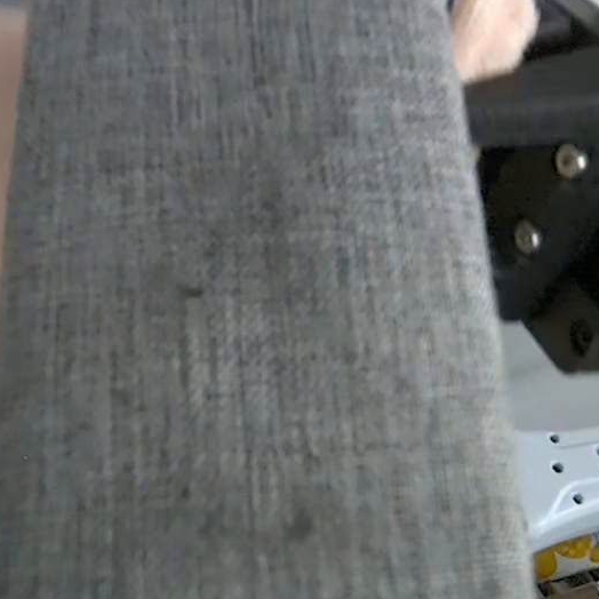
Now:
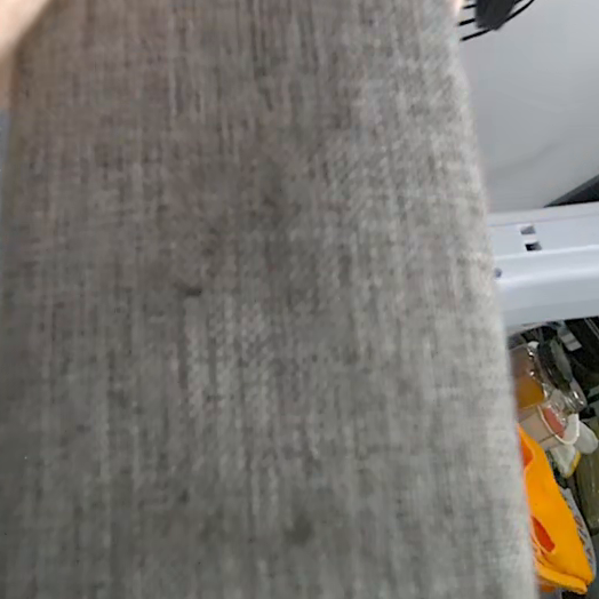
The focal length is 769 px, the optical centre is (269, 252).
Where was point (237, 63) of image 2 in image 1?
moved
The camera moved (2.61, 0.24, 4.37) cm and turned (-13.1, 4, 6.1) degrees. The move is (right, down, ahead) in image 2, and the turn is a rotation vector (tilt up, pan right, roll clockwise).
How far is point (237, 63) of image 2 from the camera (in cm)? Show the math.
Same point in image 1: it moved, so can't triangulate
Depth by eye ≈ 9.2 cm
